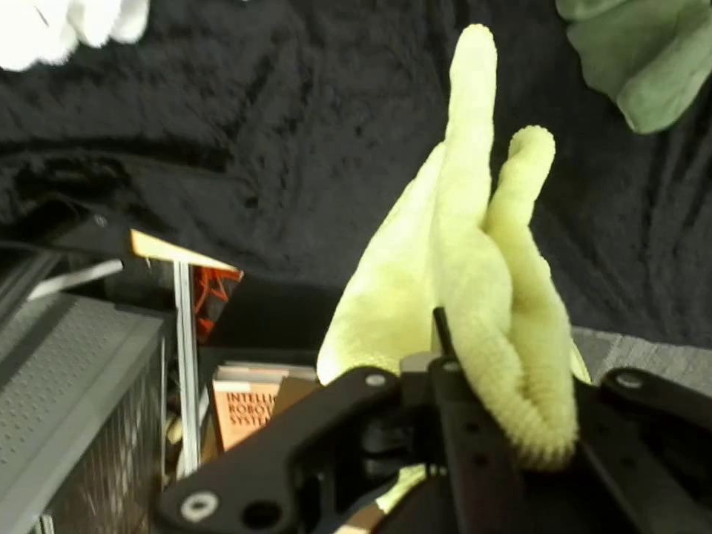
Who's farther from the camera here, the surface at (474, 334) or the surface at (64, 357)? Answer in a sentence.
Of the two, the surface at (474, 334) and the surface at (64, 357), the farther is the surface at (64, 357).
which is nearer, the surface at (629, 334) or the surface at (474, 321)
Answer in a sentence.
Out of the surface at (629, 334) and the surface at (474, 321), closest to the camera is the surface at (474, 321).
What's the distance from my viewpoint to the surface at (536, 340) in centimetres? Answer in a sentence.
Looking through the camera, the surface at (536, 340) is about 12.4 cm away.
